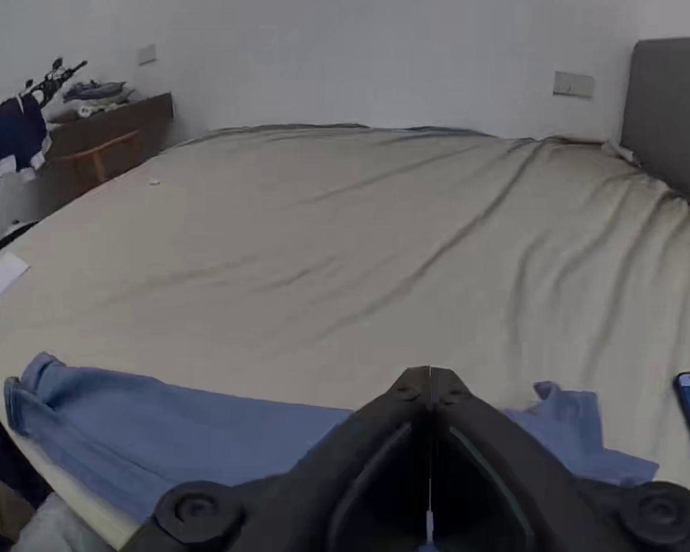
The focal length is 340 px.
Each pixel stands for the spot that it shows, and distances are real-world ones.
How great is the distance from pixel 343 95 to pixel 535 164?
888 mm

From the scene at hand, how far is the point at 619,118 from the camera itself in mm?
969

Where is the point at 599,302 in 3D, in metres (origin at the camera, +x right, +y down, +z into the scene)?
(0.341, 0.048, 0.368)

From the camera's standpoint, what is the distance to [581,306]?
0.371 meters

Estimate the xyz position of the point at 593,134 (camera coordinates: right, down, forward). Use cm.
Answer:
(102.7, -59.0, 105.8)

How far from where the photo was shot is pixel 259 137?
1.338 meters

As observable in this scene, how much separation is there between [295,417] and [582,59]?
4.906ft

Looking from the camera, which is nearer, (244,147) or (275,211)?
(275,211)

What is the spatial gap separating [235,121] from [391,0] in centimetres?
95.2

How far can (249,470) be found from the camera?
0.270 metres

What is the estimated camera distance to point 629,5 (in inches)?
26.44

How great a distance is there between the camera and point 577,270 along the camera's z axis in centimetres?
43.3

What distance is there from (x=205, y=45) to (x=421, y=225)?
1.571 m

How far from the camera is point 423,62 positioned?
1147 millimetres

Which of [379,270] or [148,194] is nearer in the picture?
[379,270]

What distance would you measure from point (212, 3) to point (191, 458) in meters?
1.820

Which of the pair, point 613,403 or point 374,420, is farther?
point 613,403

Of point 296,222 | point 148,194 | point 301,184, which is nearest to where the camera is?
point 296,222

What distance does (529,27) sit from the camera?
35.94 inches

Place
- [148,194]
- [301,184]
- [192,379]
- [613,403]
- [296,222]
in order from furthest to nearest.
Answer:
[148,194] → [301,184] → [296,222] → [192,379] → [613,403]

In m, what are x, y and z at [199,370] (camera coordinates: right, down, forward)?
(-0.173, 0.111, 0.373)

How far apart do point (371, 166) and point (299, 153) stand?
302 millimetres

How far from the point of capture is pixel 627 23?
72.2 cm
